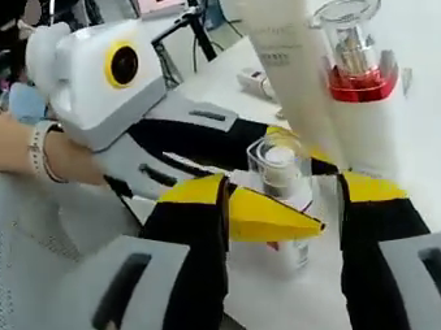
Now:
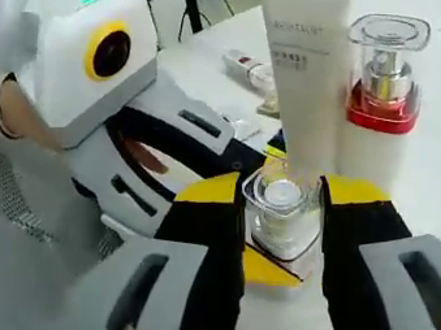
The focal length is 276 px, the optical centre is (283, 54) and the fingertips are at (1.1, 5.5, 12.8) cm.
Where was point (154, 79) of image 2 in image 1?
[164, 95]
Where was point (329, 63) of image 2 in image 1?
[306, 53]
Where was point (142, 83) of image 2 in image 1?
[155, 98]
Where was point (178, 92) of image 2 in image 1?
[188, 101]
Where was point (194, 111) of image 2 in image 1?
[202, 109]
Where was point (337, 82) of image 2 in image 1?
[316, 68]
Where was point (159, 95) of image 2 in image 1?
[170, 105]
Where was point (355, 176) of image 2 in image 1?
[367, 166]
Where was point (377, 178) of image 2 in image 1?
[377, 145]
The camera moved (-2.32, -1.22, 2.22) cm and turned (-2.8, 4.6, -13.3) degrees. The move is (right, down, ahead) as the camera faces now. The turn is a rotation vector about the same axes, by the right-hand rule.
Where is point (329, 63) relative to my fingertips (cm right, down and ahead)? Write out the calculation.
In image 1: (306, 53)
Lens distortion: small
Corrected for the turn = (306, 53) rotated by (2.8, -4.6, 13.3) degrees = (285, 42)
Parallax in x = 285 - 329 = -44 px
Pixels from centre = 285 - 283 = 2 px
Depth = (focal length * move right - pixels from centre * move ahead) / parallax = (276 * (-2.32) - 2 * 2.22) / (-44) = (-640.32 - 4.44) / (-44) = -644.76 / (-44) = 14.7 cm
Right of the camera = (x - centre x) * depth / focal length = (329 - 283) * 14.7 / 276 = 2.4 cm
Down from the camera = (y - centre y) * depth / focal length = (63 - 54) * 14.7 / 276 = 0.5 cm
Offset = (right, down, depth) - fingertips = (2.4, 0.5, 14.7) - (1.1, 5.5, 12.8) = (1.3, -5.0, 1.9) cm
Would closing now pinch that exact spot? no
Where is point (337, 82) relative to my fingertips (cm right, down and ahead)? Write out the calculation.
In image 1: (316, 68)
Lens distortion: small
Corrected for the turn = (316, 68) rotated by (2.8, -4.6, 13.3) degrees = (291, 59)
Parallax in x = 291 - 337 = -46 px
Pixels from centre = 291 - 283 = 8 px
Depth = (focal length * move right - pixels from centre * move ahead) / parallax = (276 * (-2.32) - 8 * 2.22) / (-46) = (-640.32 - 17.76) / (-46) = -658.08 / (-46) = 14.3 cm
Right of the camera = (x - centre x) * depth / focal length = (337 - 283) * 14.3 / 276 = 2.8 cm
Down from the camera = (y - centre y) * depth / focal length = (82 - 54) * 14.3 / 276 = 1.5 cm
Offset = (right, down, depth) - fingertips = (2.8, 1.5, 14.3) - (1.1, 5.5, 12.8) = (1.7, -4.0, 1.5) cm
Would closing now pinch that exact spot? no
